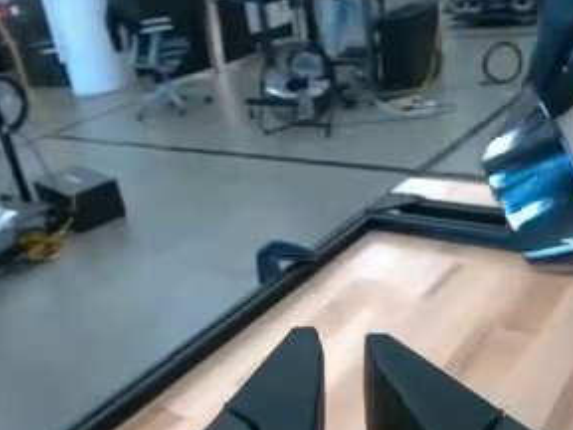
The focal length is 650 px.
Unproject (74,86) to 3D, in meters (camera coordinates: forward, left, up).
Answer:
(5.841, 1.905, 1.147)

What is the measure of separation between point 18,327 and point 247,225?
114.3 cm

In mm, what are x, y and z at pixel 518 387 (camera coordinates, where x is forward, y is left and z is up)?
(535, -195, -145)

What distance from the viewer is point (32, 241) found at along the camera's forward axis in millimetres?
3273

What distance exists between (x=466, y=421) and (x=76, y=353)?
8.041 feet

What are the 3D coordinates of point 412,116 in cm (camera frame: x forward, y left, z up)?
(444.1, -86.1, 66.9)

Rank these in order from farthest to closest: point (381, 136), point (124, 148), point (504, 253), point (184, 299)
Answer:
1. point (124, 148)
2. point (381, 136)
3. point (184, 299)
4. point (504, 253)

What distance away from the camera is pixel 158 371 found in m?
0.616

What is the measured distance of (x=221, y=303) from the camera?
252.4cm

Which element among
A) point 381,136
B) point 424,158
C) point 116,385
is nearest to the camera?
point 116,385

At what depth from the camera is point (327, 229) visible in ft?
9.893

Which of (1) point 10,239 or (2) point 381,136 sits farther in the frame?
(2) point 381,136

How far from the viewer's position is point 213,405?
57.6 cm

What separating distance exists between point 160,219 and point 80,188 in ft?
1.552

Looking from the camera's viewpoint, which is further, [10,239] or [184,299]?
[10,239]

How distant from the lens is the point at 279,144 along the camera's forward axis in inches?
171.08

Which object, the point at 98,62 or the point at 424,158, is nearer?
the point at 424,158

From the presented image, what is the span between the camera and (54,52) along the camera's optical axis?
583.1 cm

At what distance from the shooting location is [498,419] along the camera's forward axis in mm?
73

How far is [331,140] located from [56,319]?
2218 mm

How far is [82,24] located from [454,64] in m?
3.179

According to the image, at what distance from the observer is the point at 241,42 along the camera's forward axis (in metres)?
5.555

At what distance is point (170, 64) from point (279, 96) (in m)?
1.253
